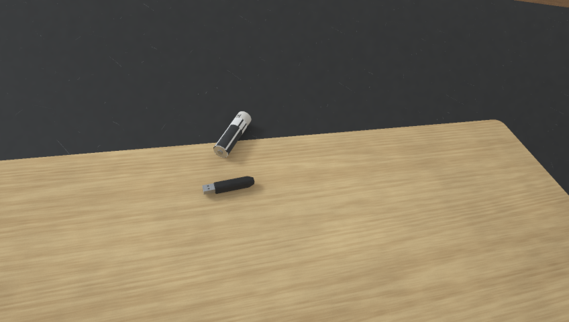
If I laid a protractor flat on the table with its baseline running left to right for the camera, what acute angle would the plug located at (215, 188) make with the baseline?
Approximately 19°.
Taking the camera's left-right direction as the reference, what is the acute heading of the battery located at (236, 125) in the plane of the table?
Approximately 70°.
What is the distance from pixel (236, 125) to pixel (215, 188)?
Approximately 88 millimetres.
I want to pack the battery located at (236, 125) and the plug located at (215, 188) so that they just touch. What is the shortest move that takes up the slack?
Approximately 35 millimetres.
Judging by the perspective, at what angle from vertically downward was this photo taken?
Approximately 41°.
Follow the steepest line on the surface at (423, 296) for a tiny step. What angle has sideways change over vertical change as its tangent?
Approximately 90°.
